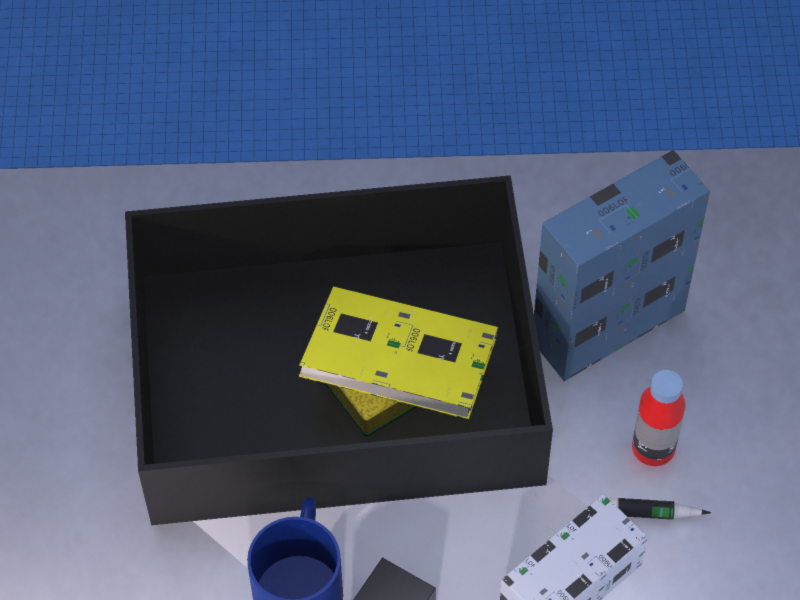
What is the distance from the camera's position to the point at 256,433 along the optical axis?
2.180m

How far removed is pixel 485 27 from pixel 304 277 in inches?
43.71

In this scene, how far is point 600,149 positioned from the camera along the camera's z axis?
10.386 ft

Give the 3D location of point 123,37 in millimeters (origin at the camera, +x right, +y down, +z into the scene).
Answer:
(-427, -405, 3281)

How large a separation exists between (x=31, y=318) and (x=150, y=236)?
0.162 metres

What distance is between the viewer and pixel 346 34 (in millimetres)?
3281

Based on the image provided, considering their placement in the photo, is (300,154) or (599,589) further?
(300,154)

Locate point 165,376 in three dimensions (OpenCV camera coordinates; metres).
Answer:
(-0.245, 0.080, 2.215)

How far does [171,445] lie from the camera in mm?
2173

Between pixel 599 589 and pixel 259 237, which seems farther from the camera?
pixel 259 237

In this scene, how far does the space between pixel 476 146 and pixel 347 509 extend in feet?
3.722

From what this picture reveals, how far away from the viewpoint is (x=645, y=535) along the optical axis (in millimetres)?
2048

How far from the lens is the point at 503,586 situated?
2034 millimetres

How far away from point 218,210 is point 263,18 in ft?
3.816

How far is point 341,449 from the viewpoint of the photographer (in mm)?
2038

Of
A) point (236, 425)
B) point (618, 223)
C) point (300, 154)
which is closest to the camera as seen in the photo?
point (618, 223)

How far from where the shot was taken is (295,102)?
3214mm
